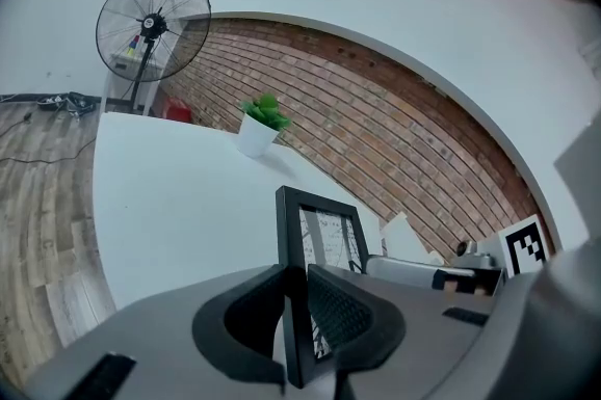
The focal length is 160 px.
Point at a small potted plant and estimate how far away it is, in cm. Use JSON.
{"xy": [264, 121], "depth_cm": 38.0}
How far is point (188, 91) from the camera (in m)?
1.261
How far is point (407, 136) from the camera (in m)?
0.629
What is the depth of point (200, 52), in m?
1.167
